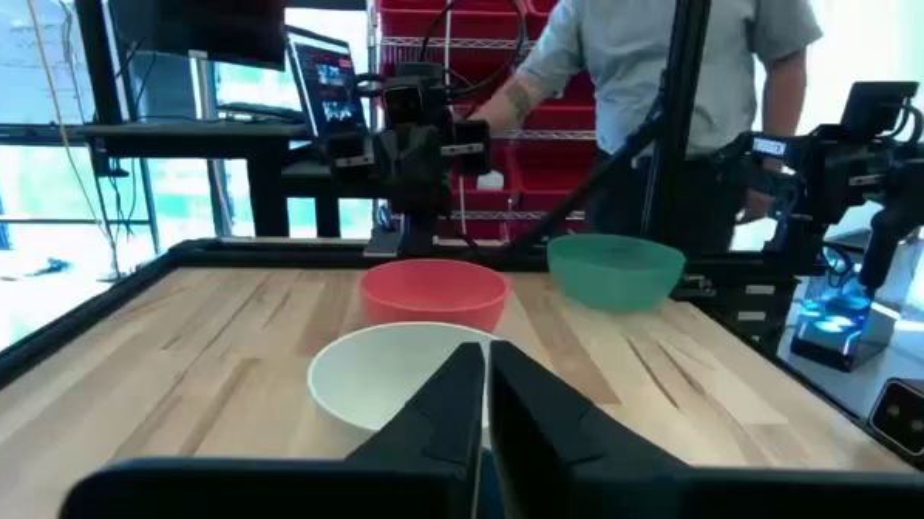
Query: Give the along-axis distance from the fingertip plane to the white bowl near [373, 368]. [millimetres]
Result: About 234 mm
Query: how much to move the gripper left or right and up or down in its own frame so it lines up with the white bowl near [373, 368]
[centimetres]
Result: 5.6 cm left and 13.2 cm down
